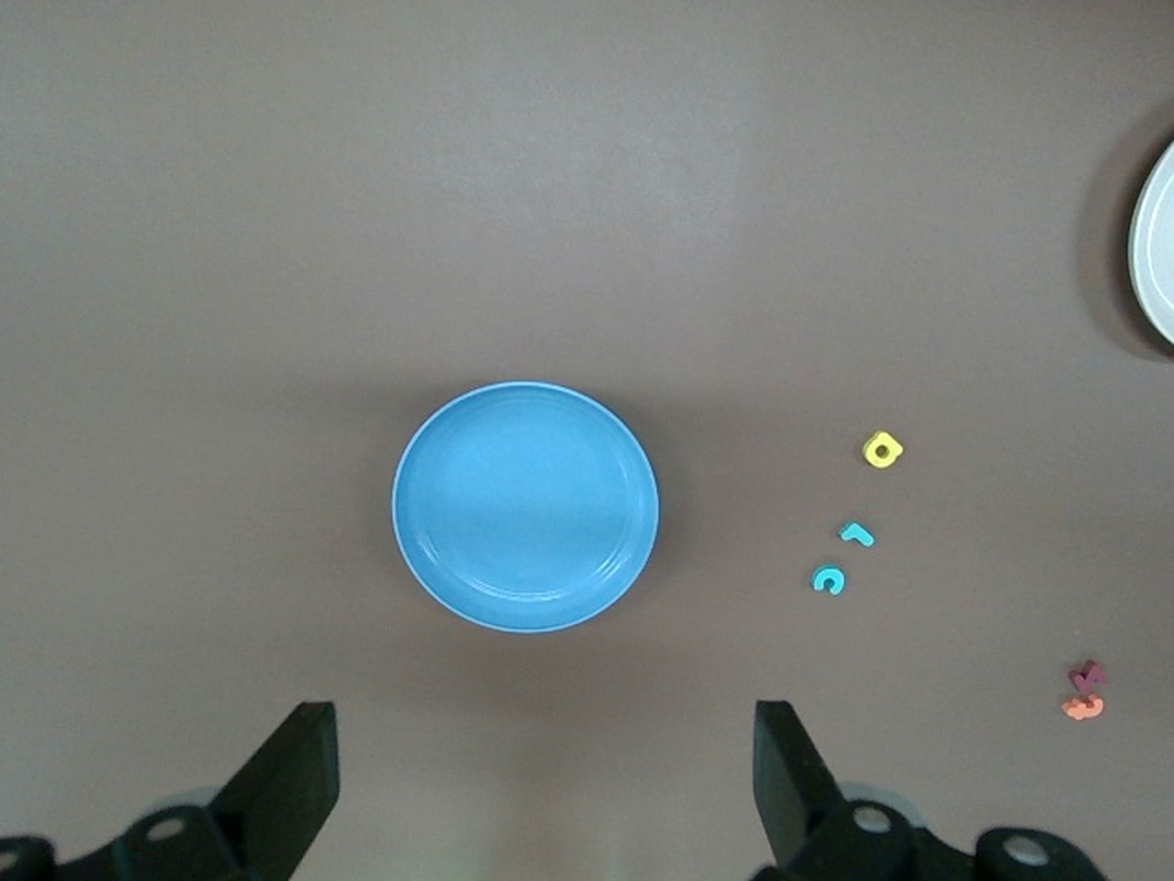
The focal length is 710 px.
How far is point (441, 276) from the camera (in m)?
0.510
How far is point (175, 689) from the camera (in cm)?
58.7
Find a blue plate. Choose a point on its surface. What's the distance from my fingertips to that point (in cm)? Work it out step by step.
Where the fingertips would meet: at (548, 717), depth: about 16.4 cm
Blue plate: at (523, 496), depth: about 55.0 cm
Forward = object depth - fingertip depth = 55.0 - 16.4 = 38.6 cm
Right of the fingertips: about -4.3 cm
Down from the fingertips: about -2.5 cm
Distance = sqrt(forward^2 + right^2 + down^2) = sqrt(38.6^2 + (-4.3)^2 + (-2.5)^2) = 38.9 cm
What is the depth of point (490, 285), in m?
0.513
